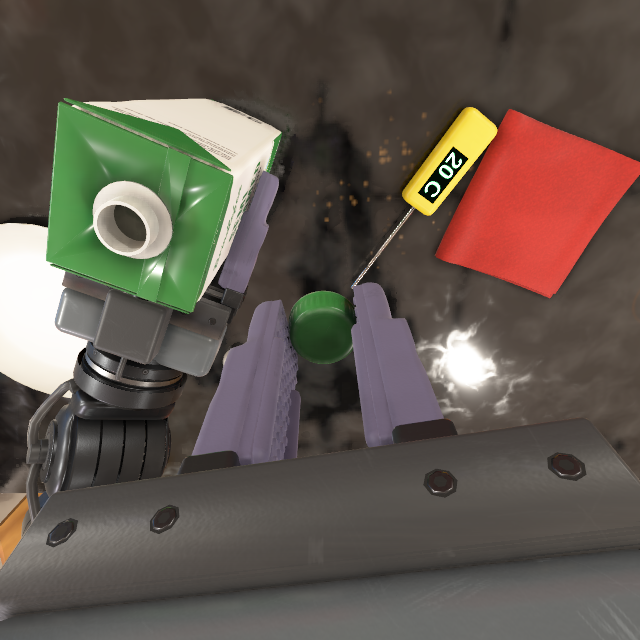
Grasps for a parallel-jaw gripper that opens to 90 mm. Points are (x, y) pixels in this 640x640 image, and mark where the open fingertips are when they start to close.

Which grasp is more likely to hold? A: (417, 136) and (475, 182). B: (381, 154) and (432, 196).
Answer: A

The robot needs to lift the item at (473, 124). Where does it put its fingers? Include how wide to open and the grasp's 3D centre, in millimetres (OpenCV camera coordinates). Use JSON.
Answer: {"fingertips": [[382, 184], [476, 185]], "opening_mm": 87, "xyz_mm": [101, -125, 362]}

